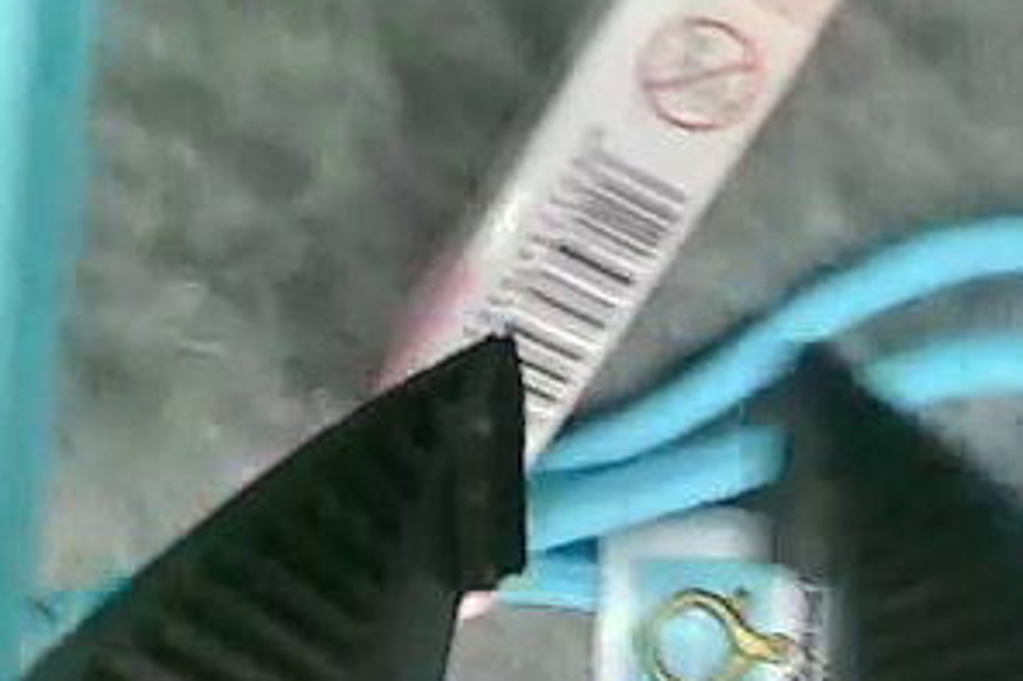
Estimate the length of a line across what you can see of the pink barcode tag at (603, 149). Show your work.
Real size ≈ 1.9 cm
Opposite edges: (540, 111), (702, 211)
Size in pixels = √((702 − 540)² + (211 − 111)²) = 190 px
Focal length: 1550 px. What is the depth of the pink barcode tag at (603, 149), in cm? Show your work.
Depth = focal length × real size / size in pixels = 1550 × 1.9 / 190 = 15.5 cm
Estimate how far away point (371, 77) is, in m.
0.151
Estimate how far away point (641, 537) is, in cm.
16.7
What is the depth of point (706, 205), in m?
0.155
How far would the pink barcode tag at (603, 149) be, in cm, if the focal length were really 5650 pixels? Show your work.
Depth = focal length × real size / size in pixels = 5650 × 1.9 / 190 = 56.5 cm
